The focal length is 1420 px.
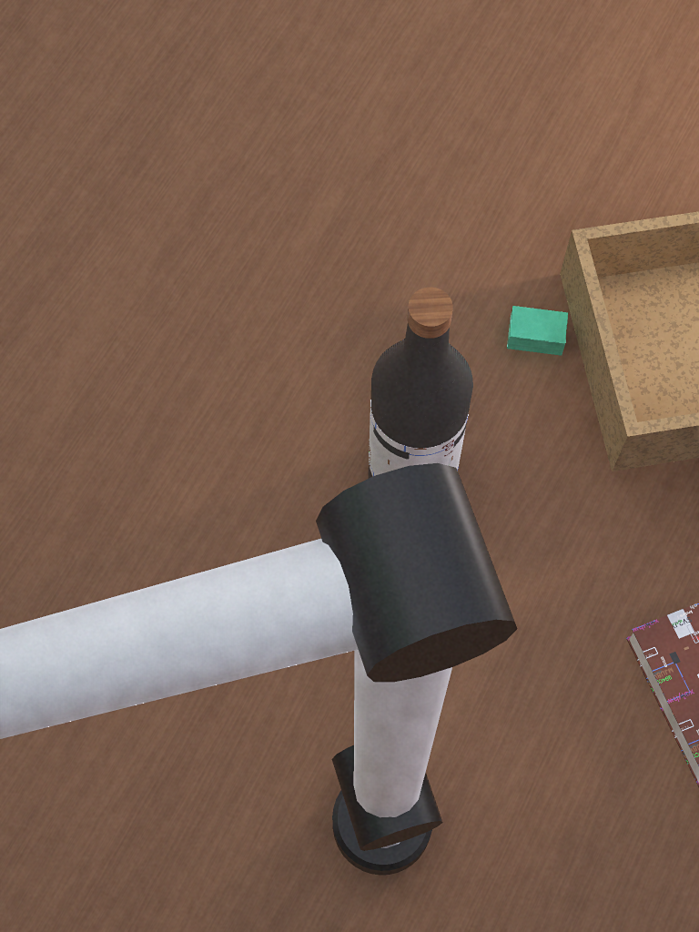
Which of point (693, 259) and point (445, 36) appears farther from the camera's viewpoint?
point (445, 36)

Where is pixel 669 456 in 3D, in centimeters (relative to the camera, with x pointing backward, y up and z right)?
(-122.0, 0.8, 27.5)

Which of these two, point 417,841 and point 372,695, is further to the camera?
point 417,841

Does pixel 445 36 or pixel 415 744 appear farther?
pixel 445 36

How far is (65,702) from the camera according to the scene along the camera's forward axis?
22.49 inches

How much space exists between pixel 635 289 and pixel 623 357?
7.1 cm

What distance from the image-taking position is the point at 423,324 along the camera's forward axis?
3.101ft

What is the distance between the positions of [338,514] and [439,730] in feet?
2.133

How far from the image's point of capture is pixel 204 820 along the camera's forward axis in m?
1.115

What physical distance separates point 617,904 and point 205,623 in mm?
667

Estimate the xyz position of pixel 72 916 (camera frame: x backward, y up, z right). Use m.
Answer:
(-1.087, -0.346, -0.213)

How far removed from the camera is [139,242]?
1.319 meters

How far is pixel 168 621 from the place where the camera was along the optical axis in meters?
0.551

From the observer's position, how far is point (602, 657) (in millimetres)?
1166

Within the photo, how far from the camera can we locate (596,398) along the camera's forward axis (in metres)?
1.243

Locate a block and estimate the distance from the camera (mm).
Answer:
(537, 330), 1257 mm

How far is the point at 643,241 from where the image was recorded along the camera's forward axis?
125.5 centimetres

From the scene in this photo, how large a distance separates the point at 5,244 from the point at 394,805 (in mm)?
692
